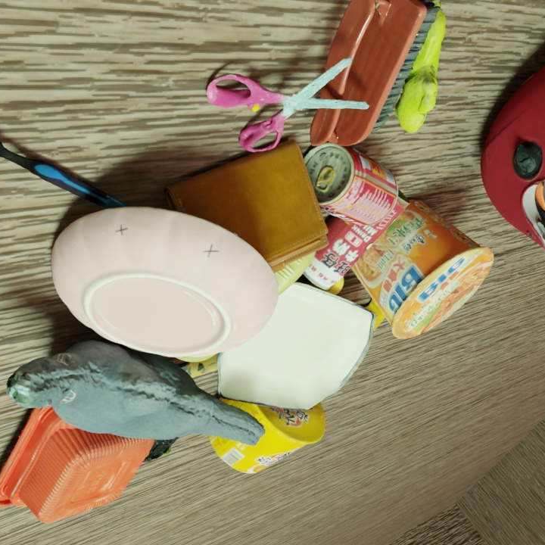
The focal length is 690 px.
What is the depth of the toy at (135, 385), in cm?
67.5
